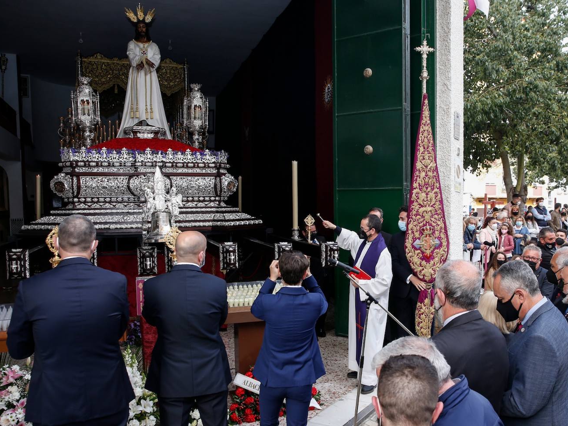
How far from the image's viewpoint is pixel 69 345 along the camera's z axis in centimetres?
230

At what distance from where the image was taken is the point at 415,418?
4.43ft

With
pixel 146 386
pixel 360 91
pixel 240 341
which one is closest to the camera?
pixel 146 386

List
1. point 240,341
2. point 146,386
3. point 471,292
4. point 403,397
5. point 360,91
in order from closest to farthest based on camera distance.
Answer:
point 403,397
point 471,292
point 146,386
point 240,341
point 360,91

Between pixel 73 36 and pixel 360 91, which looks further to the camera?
pixel 73 36

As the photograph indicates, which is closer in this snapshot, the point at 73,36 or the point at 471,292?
the point at 471,292

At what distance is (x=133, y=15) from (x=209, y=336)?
6143 millimetres

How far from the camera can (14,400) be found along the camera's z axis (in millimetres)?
3230

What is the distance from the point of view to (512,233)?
30.5 feet

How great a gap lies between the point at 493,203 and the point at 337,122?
18457mm

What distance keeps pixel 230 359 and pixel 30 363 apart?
1816 mm

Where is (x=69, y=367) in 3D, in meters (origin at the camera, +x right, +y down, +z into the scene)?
(-0.98, 0.71, 2.31)

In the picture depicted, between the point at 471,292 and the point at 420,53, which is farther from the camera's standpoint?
the point at 420,53

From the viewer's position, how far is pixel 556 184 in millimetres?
22635

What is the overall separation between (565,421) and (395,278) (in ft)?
9.75

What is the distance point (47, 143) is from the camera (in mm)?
14614

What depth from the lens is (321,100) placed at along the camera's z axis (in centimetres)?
750

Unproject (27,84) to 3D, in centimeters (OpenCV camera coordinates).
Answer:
(-674, -339, 1329)

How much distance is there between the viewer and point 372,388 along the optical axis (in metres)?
4.47

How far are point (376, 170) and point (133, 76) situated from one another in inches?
157

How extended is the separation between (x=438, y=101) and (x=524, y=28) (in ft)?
30.6

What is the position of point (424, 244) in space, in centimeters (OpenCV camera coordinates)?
(139, 31, 499)

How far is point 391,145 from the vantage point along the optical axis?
569cm
